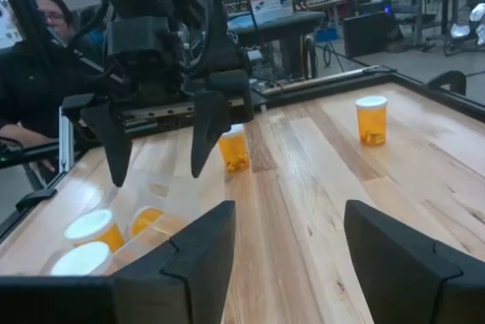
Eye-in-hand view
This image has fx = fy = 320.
Operator: Along the line the hand is pointing, how far ahead of the fingertips does the white cap at (88, 260) lie?
Robot: 11.2 cm
Operator: In the camera on the hand, the white cap at (88, 260) is how much up or down from the gripper center line?
Robot: 10.9 cm down
Operator: teleop check: sideways distance from claw to the white cap at (88, 260)?
Robot: 14.9 cm to the left
